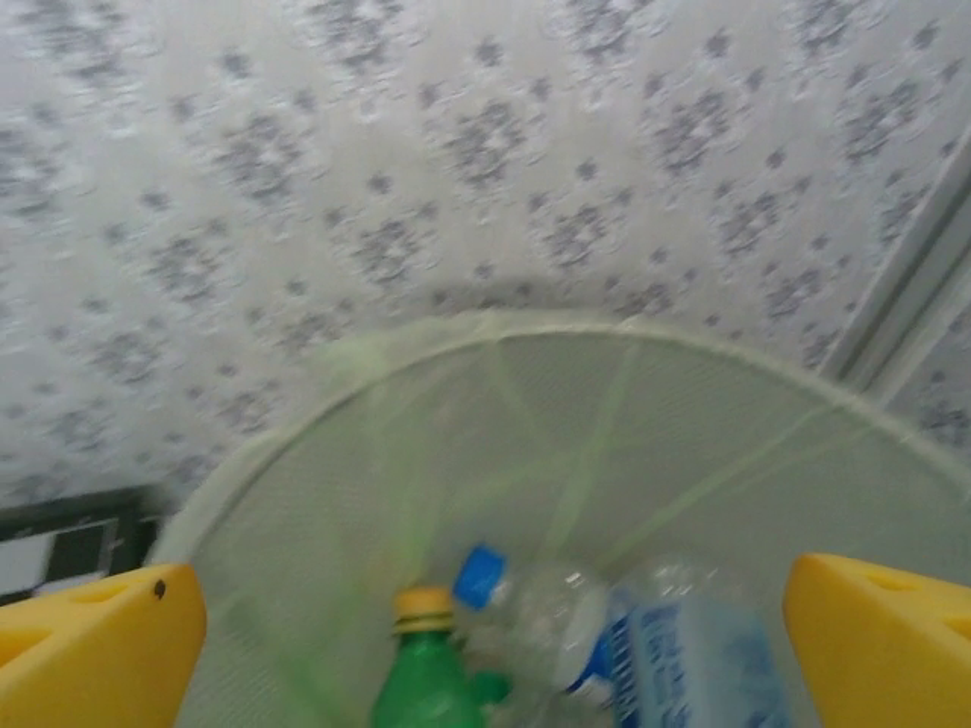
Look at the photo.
Query: which way do i move the gripper sideways to line up with the green bottle seen at (427, 693)?
A) right B) left
Result: B)
Query: Select right or left: where is the blue-capped bottle seen at (548, 605) relative to the gripper jaws in the photo?
A) left B) right
Result: B)
Query: In the image, to move the green bottle seen at (427, 693) to the blue cap seen at (483, 567), is the direction down or up?
A) up B) down
Result: A)
Query: Does a 10cm forward stroke of the gripper leave the fingertips short of the blue cap seen at (483, 567)?
A) Yes B) No
Result: A)
Query: i want the blue-capped bottle seen at (548, 605) where the blue cap seen at (483, 567) is. how far left/right, up/down and forward/back in camera terms?
A) 3.3cm to the right, 1.7cm up, 0.6cm forward B) 3.3cm to the left, 1.7cm up, 0.6cm forward
Result: B)
